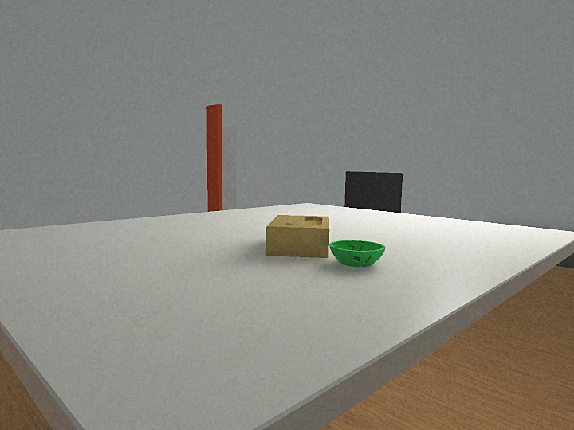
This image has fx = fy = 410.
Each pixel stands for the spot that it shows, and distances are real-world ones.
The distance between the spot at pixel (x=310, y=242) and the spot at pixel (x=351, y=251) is 92 mm.
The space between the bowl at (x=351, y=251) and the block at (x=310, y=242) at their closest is 8 mm.
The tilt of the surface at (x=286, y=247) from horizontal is 90 degrees.
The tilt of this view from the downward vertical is 83 degrees.
